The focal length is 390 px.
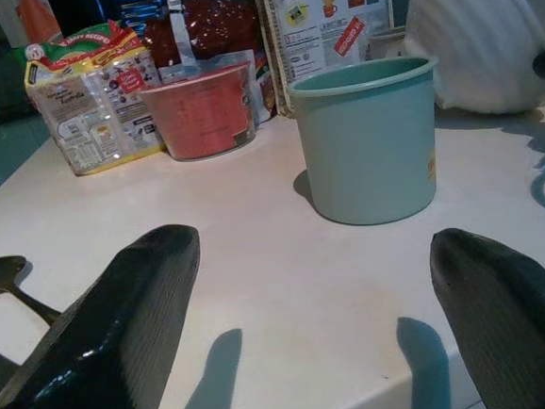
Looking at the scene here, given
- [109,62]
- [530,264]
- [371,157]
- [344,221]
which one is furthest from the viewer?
[109,62]

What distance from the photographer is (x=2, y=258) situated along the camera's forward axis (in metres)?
0.293

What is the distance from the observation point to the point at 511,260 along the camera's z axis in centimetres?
7.2

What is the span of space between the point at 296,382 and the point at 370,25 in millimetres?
438

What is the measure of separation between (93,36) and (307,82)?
1.334 ft

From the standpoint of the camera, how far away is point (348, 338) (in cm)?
15.1

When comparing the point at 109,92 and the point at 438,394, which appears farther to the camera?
the point at 109,92

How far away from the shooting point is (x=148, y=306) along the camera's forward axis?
0.225ft

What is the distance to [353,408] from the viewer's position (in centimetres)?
12.6

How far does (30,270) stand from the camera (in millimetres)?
275

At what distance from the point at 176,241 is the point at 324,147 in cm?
13.6

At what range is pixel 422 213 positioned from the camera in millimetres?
223

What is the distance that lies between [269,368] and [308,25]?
0.404 metres

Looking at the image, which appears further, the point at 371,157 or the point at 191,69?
the point at 191,69

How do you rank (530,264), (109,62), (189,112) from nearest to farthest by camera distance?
(530,264) → (189,112) → (109,62)

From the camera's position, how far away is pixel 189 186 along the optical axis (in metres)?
0.364

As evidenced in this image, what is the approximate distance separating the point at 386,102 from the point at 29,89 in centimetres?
42.2

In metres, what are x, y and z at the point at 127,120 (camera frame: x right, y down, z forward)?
(-0.180, -0.105, 0.484)

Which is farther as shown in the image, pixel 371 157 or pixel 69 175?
pixel 69 175

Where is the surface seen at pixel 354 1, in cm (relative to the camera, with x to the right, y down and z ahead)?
(9.5, -23.6, 44.2)

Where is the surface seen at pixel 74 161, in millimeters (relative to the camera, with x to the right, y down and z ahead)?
(-242, -52, 477)

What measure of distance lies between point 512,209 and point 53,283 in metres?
0.280

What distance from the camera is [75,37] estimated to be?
536 mm
